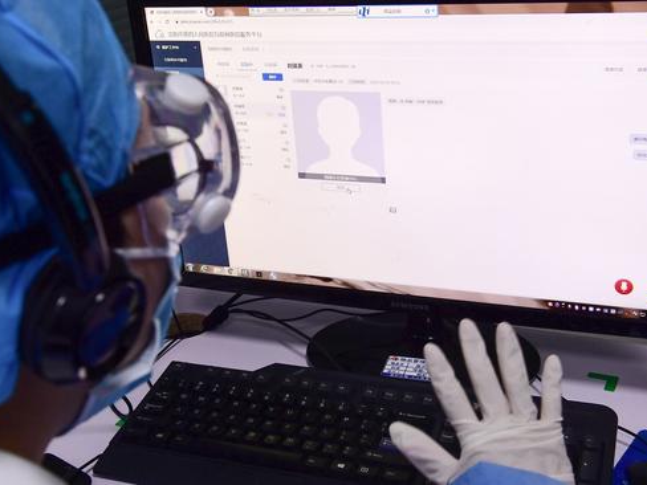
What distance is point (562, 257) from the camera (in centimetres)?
89

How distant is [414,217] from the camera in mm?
934

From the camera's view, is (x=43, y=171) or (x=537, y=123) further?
(x=537, y=123)

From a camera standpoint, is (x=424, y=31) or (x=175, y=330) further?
(x=175, y=330)

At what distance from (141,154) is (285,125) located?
1.22ft

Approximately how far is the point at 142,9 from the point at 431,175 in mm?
395

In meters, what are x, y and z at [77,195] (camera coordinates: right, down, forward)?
(-0.14, -0.03, 0.47)

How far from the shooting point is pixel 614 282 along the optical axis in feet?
2.91

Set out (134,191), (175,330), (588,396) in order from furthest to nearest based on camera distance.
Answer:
(175,330)
(588,396)
(134,191)

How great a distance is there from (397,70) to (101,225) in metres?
0.45

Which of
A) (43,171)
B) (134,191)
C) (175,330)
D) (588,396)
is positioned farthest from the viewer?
(175,330)

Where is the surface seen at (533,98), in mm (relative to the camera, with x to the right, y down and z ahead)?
(214, -147, 836)

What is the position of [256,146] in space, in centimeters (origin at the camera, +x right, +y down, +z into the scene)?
(-8, -11, 96)

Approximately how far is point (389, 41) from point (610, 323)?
1.29ft

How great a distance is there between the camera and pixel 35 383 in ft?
1.89

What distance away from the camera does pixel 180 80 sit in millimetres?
638

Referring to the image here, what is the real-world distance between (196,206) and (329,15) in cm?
31

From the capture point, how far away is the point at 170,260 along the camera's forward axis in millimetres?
647

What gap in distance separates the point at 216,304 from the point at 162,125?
58cm

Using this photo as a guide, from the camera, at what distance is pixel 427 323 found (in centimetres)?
103

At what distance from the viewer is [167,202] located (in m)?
0.67

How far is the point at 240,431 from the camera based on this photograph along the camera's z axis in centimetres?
86

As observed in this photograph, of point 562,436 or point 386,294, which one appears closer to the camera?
point 562,436
